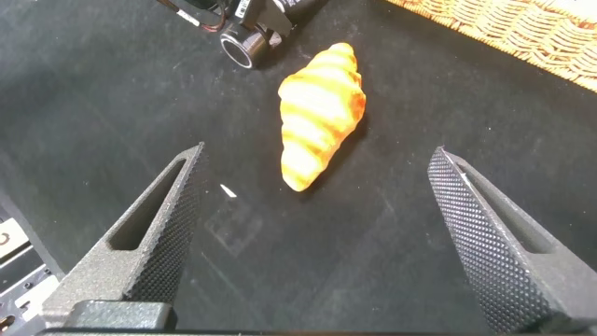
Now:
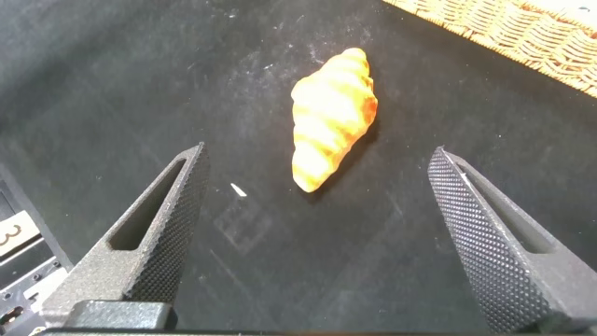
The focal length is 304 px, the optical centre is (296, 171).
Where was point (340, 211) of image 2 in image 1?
[331, 209]
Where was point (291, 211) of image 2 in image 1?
[282, 211]
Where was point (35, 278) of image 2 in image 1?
[26, 286]
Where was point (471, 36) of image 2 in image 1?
[459, 28]
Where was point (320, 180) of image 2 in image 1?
[310, 179]
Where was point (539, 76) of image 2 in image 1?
[528, 66]
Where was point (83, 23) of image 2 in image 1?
[65, 24]
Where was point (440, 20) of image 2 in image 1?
[427, 11]
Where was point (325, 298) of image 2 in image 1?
[317, 297]
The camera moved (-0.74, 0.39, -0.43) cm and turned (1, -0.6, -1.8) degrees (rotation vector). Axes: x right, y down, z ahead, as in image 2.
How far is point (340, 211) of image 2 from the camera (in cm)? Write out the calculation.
Same point in image 1: (331, 209)
Lens distortion: small
With the camera's turn undone = (331, 209) rotated by (-1, 0.6, 1.8) degrees = (333, 216)
Parallax in x = 333 - 340 = -7 px, too small to triangulate
Estimated depth: about 28.9 cm
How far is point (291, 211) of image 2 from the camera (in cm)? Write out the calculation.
Same point in image 1: (282, 211)
Lens distortion: small
With the camera's turn undone = (282, 211) rotated by (-1, 0.6, 1.8) degrees = (284, 216)
Parallax in x = 284 - 291 = -7 px, too small to triangulate
Estimated depth: about 30.1 cm
